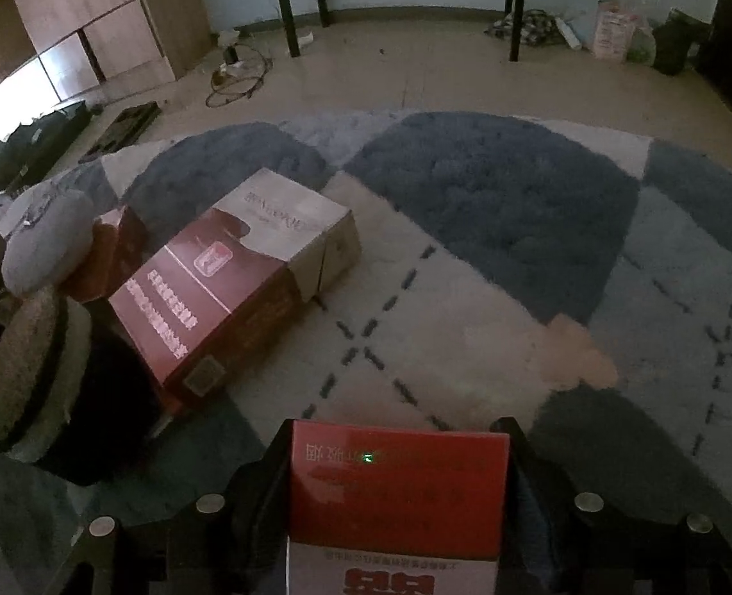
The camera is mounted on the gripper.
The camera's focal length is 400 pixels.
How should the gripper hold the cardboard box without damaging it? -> Gently, by its sides, without crushing it.
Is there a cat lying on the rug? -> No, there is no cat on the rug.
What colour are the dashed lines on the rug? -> The dashed lines are dark, close to black.
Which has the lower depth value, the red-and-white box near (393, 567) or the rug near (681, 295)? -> The red-and-white box
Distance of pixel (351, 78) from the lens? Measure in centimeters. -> Around 122 cm
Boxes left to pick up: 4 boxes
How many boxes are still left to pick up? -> 4 boxes
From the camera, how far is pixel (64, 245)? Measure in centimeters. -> Around 14 cm
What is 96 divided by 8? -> 96 divided by 8 is 12.
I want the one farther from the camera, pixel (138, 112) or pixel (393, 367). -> Pixel (138, 112)
